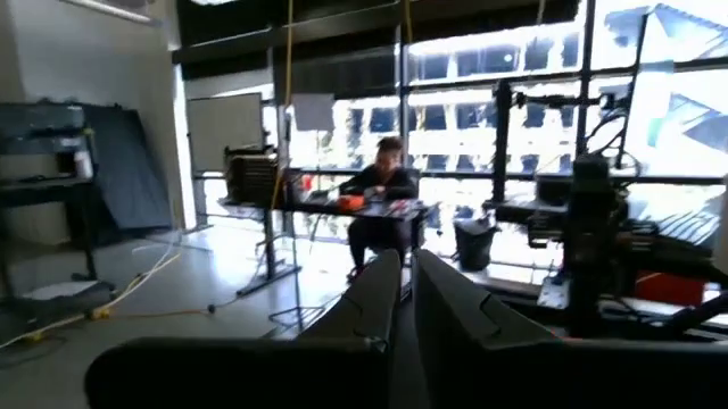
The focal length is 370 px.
depth to the spot at (502, 105) ... 1.2m
straight-line distance the spot at (502, 105) to the spot at (17, 184) ... 3.1m
the spot at (366, 217) observed depth ... 2.2m
far object the spot at (143, 181) vs the spot at (560, 184) ... The spot at (143, 181)
